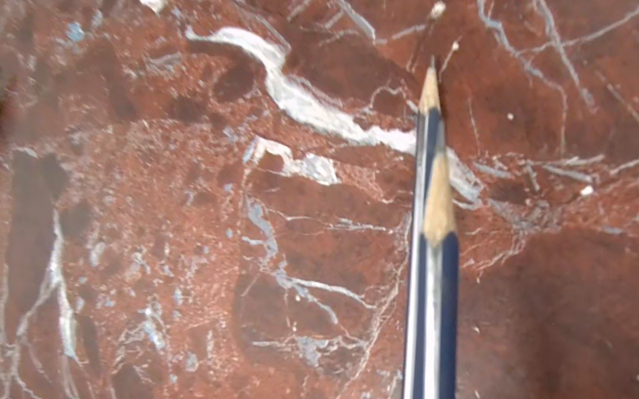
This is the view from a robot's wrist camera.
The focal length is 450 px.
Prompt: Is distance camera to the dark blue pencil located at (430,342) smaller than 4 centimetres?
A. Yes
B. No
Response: B

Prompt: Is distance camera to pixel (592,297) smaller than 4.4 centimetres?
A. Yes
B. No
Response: B

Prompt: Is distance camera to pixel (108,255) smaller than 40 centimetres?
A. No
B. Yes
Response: B

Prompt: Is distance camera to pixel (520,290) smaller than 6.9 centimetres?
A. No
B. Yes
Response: A

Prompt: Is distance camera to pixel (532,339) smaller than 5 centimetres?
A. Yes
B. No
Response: B

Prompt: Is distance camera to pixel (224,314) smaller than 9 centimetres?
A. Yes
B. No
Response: B

